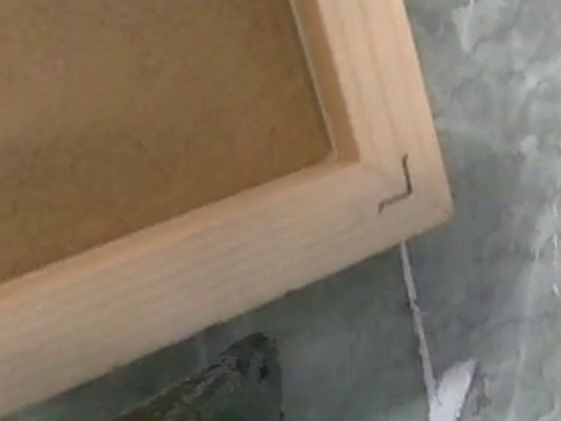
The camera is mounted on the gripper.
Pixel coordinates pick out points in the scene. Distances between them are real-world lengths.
Between the point at (443, 409) and the point at (266, 125), the distance is 7.3 cm.
The point at (266, 125) appears at a camera distance of 14.1 cm.
The point at (260, 89) has a depth from the camera of 14.0 cm.
The camera sees the point at (555, 268) at a depth of 18.0 cm.
From the viewpoint of this photo, the point at (1, 287) is 12.9 cm away.
Given the point at (214, 311) and the point at (437, 27), the farther one from the lens is the point at (437, 27).
